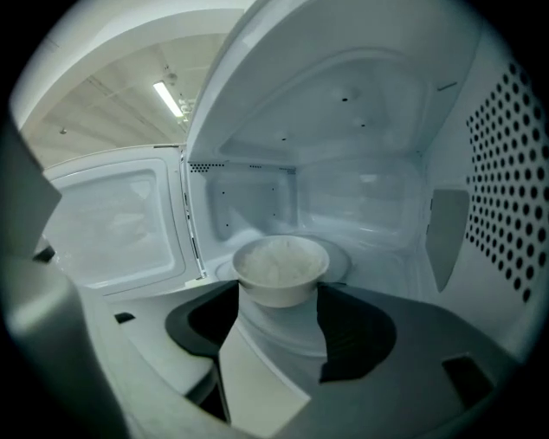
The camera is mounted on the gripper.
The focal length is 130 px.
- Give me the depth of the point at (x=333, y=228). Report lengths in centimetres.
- It's about 29.8cm away.
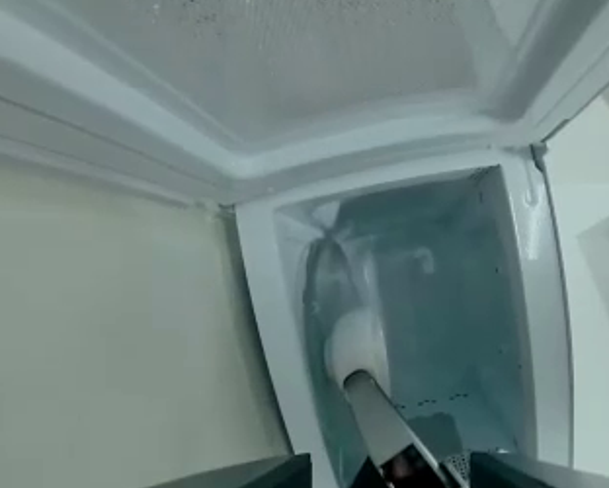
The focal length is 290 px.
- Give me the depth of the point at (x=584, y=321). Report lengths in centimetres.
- It's about 38.7cm away.
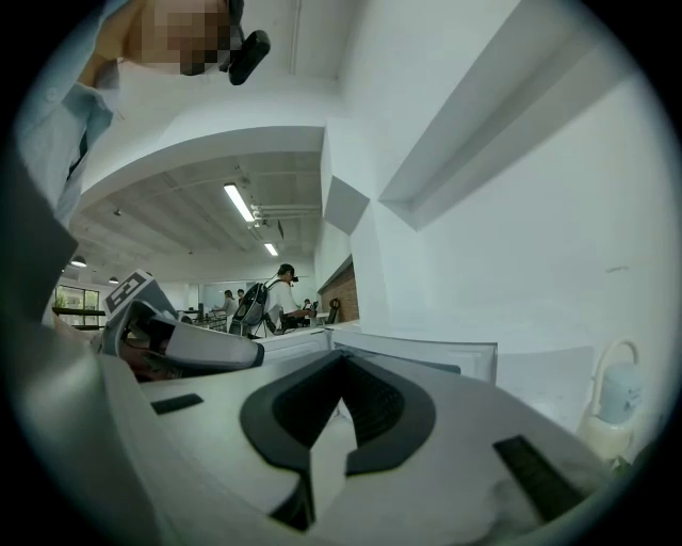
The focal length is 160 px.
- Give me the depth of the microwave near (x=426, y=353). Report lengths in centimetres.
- It's about 18.5cm away.
